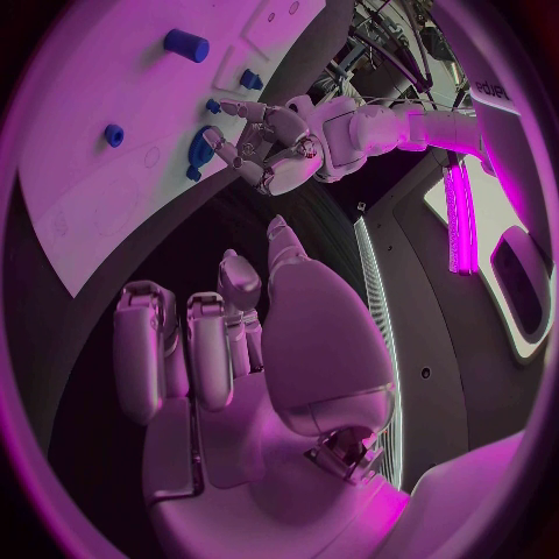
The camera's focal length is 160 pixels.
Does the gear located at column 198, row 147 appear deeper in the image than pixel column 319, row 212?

no

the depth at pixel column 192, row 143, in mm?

180 millimetres

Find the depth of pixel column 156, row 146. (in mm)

125 millimetres

